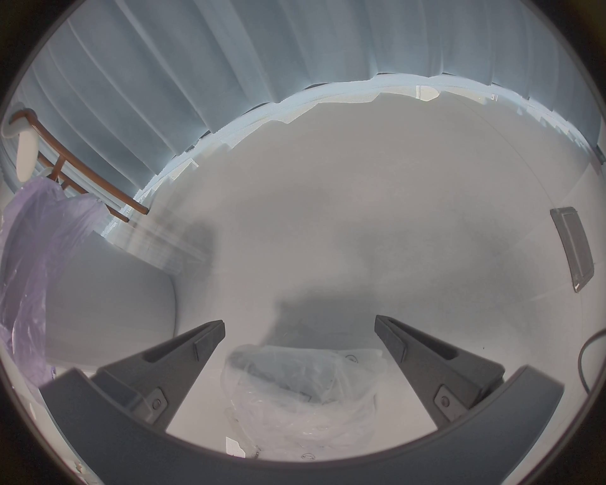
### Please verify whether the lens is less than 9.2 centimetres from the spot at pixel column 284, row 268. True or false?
False

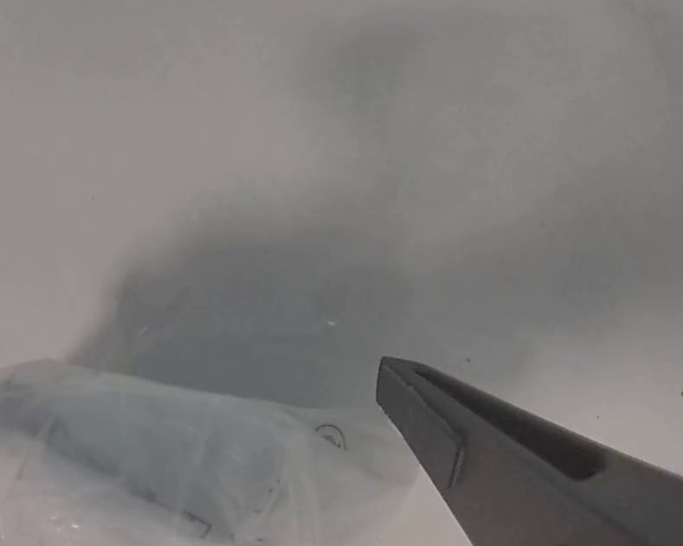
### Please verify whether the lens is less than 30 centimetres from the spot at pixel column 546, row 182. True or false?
True

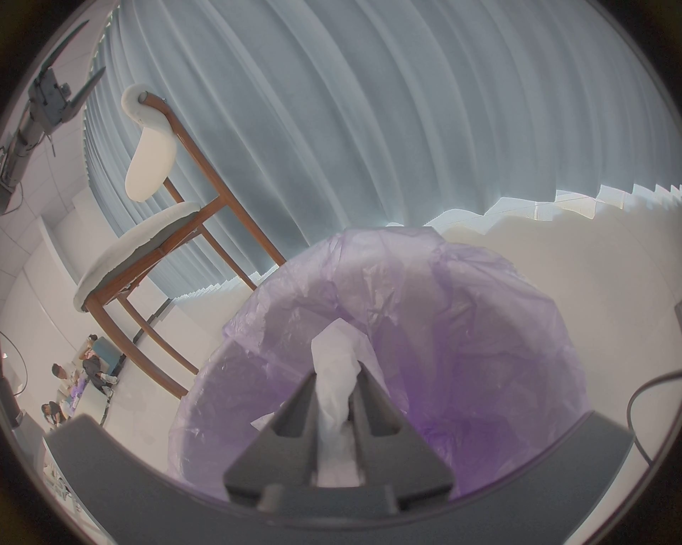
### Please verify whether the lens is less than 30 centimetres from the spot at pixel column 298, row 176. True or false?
False

